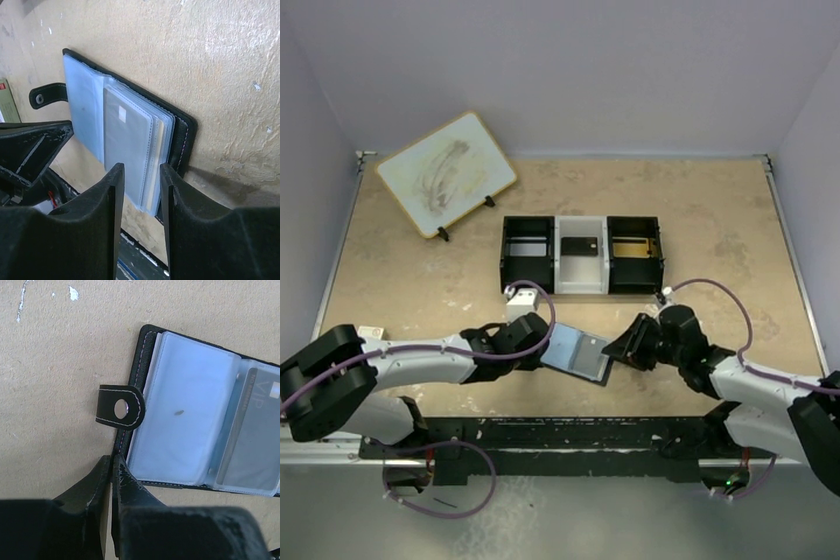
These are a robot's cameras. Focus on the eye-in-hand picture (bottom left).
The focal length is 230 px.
| side shift to align with the grey card at (267,432) (metres; positive means left) | -0.114 |
| fingers to the grey card at (267,432) forward along the approach axis (metres) | 0.024 |
